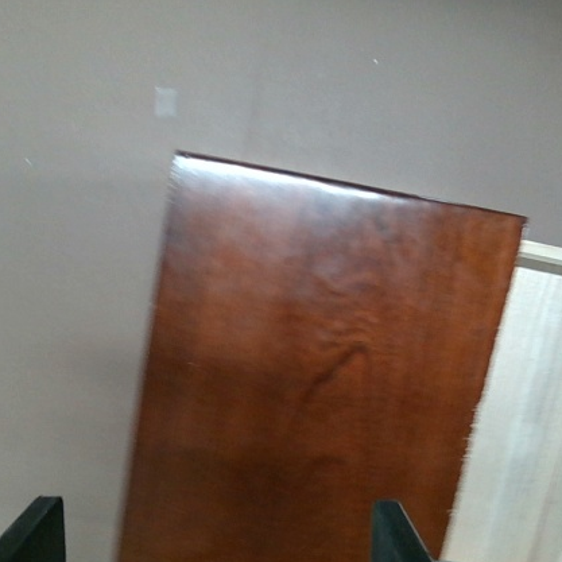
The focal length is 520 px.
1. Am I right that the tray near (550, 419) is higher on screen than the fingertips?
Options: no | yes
yes
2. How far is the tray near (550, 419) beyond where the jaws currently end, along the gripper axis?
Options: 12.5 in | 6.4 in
12.5 in
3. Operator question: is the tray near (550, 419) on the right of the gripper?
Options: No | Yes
Yes
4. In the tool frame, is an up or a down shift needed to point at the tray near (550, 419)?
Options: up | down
down
